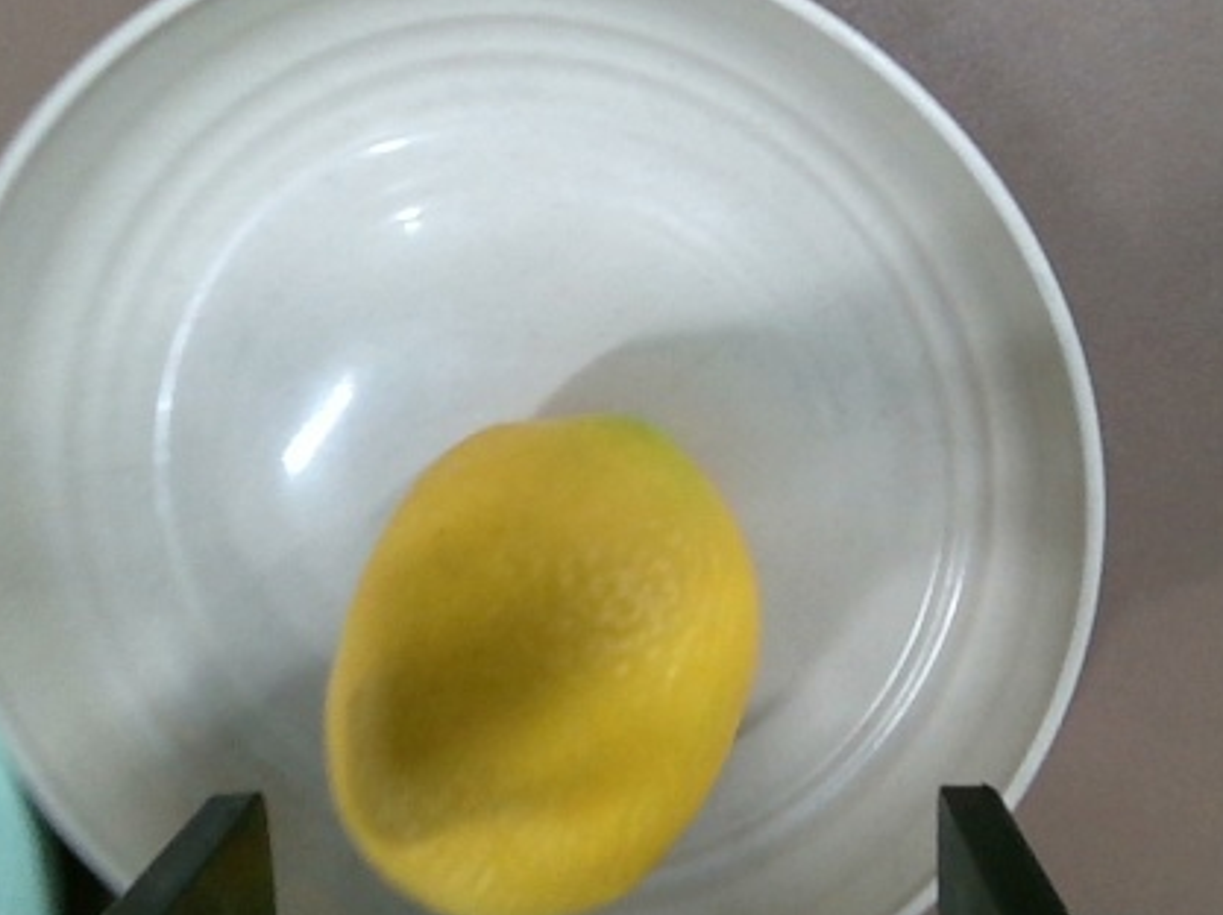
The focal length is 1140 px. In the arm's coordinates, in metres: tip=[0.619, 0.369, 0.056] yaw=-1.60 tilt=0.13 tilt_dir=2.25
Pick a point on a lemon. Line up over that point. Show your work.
Lemon: at (541, 681)
Going straight down, the gripper lands at: (607, 805)
Error right in the image: about -0.006 m
Error up in the image: about 0.025 m
Image right, in the arm's axes = (cos(yaw), sin(yaw)) = (cos(-1.60), sin(-1.60)) = (-0.029, -1.000)
Image up, in the arm's axes = (-sin(yaw), cos(yaw)) = (1.000, -0.029)
Move = error right * image right + error up * image up = -0.006 * (-0.029, -1.000) + 0.025 * (1.000, -0.029) = (0.025, 0.005) m
New position = tip + move = (0.619, 0.369) + (0.025, 0.005) = (0.644, 0.374) m
Length of the move = sqrt(0.025^2 + 0.005^2) = 0.025 m
Already lined up (within 0.02 m)? 0.025 >= 0.02, so no
